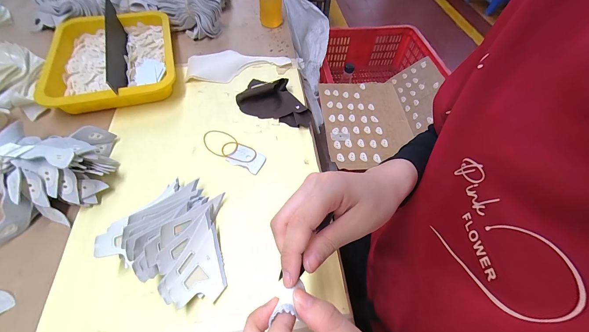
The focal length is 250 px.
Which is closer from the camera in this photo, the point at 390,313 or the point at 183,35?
the point at 390,313

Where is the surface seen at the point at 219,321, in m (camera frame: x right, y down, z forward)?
(-0.079, 0.162, 0.266)

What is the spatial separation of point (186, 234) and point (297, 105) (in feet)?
0.848

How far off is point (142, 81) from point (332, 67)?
2.844 feet

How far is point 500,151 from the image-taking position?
21.0 centimetres

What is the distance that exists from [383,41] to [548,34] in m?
0.974

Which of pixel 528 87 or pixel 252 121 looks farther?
pixel 252 121

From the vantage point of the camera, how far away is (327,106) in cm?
74.5

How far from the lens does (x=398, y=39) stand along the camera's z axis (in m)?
1.050

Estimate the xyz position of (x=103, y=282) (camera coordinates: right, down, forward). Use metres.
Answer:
(-0.212, 0.130, 0.284)

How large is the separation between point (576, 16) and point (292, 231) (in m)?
0.246

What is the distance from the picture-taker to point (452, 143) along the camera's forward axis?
259 mm

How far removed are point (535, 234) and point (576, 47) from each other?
131 millimetres

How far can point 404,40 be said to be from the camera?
3.431ft

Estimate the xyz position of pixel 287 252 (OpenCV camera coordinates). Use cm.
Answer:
(-0.5, 5.9, 17.4)

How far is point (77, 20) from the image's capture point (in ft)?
1.605

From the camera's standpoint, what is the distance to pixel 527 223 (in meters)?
0.183

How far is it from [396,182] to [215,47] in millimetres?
474

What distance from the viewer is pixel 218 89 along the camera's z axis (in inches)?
18.04

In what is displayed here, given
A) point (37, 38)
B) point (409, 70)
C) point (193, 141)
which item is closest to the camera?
point (193, 141)

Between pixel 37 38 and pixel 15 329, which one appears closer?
pixel 15 329

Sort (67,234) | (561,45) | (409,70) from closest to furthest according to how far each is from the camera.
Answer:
(561,45)
(67,234)
(409,70)

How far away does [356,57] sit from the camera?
3.616ft
